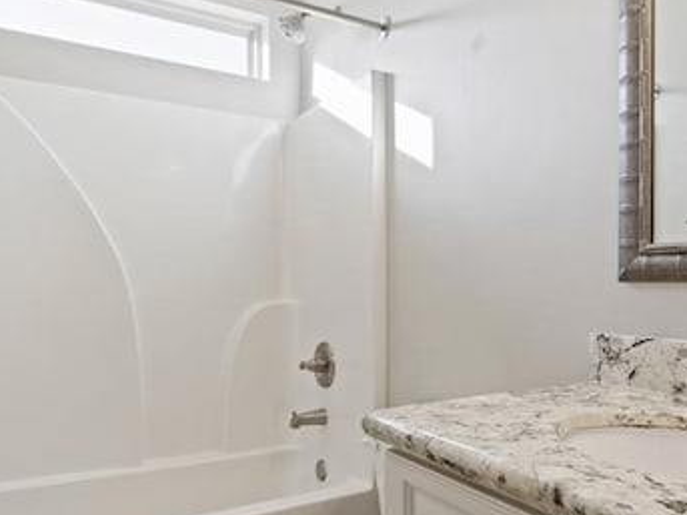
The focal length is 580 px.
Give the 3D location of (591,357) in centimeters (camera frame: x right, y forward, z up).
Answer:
(53, 116, -21)

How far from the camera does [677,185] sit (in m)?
1.04

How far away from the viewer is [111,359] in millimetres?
2337

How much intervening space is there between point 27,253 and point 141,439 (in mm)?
810

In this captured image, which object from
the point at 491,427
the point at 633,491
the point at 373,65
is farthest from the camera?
the point at 373,65

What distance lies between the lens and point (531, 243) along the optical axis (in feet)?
4.48

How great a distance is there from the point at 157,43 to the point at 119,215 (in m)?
0.84

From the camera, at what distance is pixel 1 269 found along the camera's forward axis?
2.21m

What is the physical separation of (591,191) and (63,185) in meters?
1.93

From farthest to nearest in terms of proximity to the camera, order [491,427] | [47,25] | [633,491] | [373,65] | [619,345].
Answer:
[47,25], [373,65], [619,345], [491,427], [633,491]

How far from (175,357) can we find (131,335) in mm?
189

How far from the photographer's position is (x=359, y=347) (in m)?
2.00

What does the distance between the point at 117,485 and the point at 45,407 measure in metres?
0.39

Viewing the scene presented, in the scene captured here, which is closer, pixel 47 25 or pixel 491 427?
pixel 491 427

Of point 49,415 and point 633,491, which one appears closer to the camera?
point 633,491

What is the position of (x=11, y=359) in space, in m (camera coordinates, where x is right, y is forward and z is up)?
(-1.17, 2.20, -0.37)

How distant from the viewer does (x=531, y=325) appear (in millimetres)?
1355

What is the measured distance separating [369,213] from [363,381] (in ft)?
1.89

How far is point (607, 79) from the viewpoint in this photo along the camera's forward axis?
1.18m

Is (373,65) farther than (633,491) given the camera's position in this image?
Yes

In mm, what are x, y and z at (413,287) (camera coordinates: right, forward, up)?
(232, 1827, -99)

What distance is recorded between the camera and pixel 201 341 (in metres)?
2.49

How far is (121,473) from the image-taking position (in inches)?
87.7
